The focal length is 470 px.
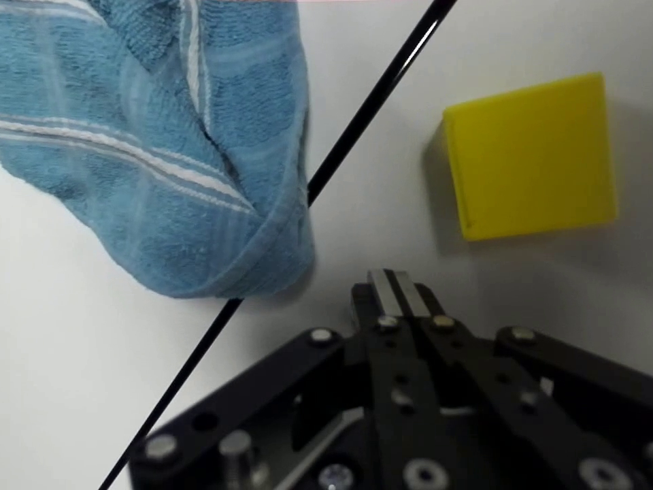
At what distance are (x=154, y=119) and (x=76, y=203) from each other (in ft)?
0.323

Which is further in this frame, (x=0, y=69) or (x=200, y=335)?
(x=200, y=335)

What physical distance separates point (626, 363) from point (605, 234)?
6.1 cm

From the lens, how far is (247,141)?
0.214 meters

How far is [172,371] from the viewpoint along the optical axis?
0.290 metres

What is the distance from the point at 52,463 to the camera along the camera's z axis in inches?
13.36

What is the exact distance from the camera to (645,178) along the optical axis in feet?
0.662

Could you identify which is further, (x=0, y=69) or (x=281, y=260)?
(x=0, y=69)

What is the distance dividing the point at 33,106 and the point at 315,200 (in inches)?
5.67

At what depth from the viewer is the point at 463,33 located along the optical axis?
20.7 centimetres

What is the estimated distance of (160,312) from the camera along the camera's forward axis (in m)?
0.282

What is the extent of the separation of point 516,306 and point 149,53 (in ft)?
0.671

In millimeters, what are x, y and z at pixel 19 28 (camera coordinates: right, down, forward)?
(-139, -98, 202)

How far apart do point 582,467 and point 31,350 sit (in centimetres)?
35.3

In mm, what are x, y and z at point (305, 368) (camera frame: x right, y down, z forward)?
(-5, 28, 106)

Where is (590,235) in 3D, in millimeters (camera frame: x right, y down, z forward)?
(115, -4, 212)

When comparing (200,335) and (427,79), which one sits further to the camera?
(200,335)

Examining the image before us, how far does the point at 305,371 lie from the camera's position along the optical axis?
0.105 metres

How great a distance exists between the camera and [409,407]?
0.088 metres

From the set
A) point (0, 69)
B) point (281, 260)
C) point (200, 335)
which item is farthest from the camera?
point (200, 335)

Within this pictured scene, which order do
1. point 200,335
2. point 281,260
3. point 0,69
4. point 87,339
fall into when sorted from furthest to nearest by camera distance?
point 87,339
point 200,335
point 0,69
point 281,260

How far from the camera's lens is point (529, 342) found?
0.120 m

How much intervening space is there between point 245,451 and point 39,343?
30.0 cm
